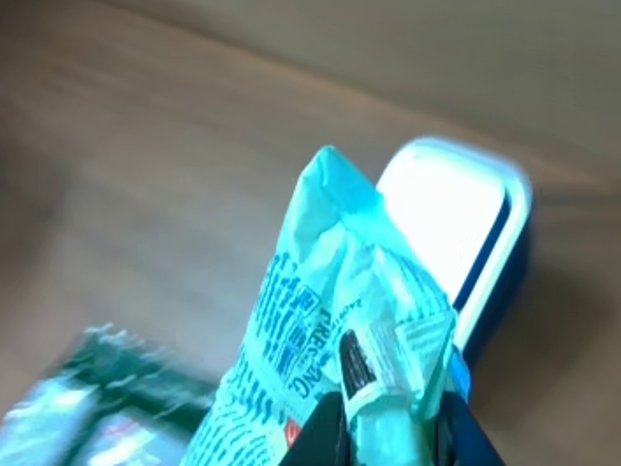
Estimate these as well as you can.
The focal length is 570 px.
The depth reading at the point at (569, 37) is 31 centimetres.
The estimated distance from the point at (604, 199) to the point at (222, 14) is 40 centimetres.
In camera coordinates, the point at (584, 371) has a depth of 30 centimetres.
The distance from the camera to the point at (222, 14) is 57 centimetres.
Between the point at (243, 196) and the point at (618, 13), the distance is 30 centimetres.
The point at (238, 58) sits 58 centimetres from the camera.
